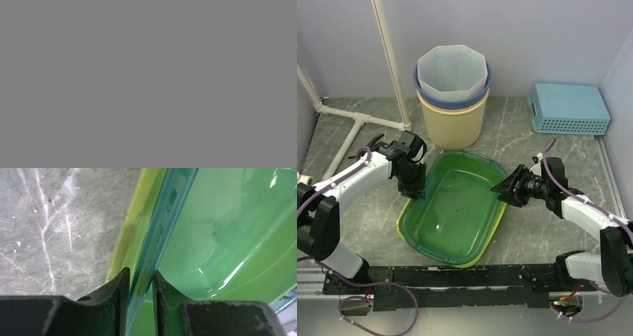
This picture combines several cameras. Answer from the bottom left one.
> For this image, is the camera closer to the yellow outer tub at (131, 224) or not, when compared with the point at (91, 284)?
yes
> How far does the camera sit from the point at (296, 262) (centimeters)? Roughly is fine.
The depth is 22 cm.
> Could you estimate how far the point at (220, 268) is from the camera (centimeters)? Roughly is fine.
28 cm.
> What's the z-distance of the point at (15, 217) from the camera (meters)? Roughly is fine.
0.16 m from the camera.
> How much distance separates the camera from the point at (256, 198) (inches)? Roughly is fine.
About 8 in.
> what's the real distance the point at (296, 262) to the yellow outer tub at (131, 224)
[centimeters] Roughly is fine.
About 25 cm, straight-line.
